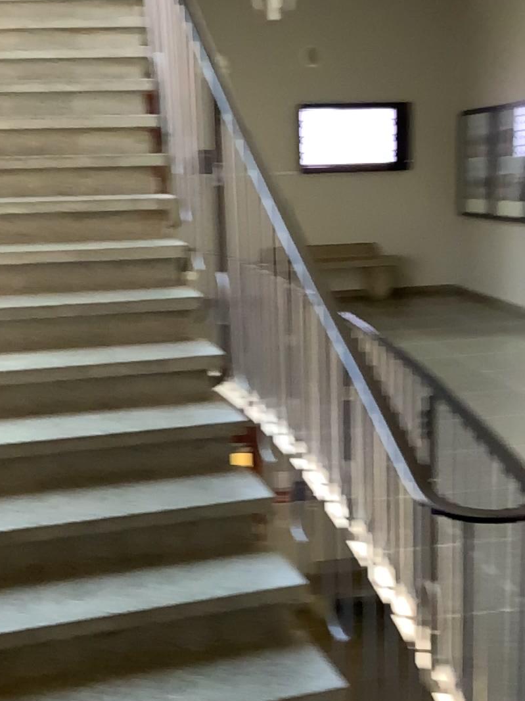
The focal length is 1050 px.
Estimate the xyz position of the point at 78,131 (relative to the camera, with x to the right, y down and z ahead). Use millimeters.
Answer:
(-776, -917, 4585)

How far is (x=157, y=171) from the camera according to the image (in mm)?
4317

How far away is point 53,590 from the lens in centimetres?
279

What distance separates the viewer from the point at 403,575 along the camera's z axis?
2.21 meters

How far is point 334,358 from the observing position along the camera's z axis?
2.58m

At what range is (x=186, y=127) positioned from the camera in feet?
13.0

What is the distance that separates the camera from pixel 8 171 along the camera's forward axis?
4.42 meters

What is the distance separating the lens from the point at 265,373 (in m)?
3.22

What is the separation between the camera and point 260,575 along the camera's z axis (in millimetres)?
2837

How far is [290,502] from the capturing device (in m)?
3.05

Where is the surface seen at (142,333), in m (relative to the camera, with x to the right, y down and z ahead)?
(-0.41, -0.05, 3.67)

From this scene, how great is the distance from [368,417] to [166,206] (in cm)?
189

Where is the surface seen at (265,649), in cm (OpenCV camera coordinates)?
(1, 78, 269)
